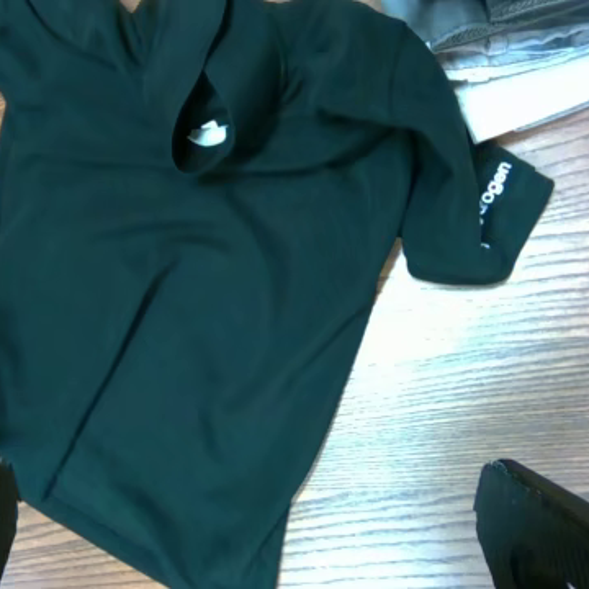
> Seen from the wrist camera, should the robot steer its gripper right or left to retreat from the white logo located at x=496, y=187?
left
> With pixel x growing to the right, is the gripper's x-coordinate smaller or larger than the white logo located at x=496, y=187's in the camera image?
smaller
